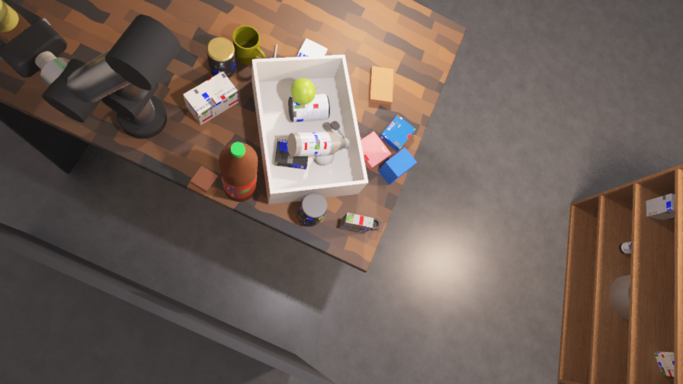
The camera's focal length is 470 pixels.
* **depth reading for pixel (275,101) (metres):** 1.40
* **deeper object, the can seen at (221,56) vs pixel (405,196):** pixel (405,196)
* **the jar seen at (312,209)-pixel (239,302) closer to camera:** jar seen at (312,209)
* **the tile seen at (204,178) distance to camera (metres):** 1.30
* **pixel (510,102) distance from lens (metres):** 2.55
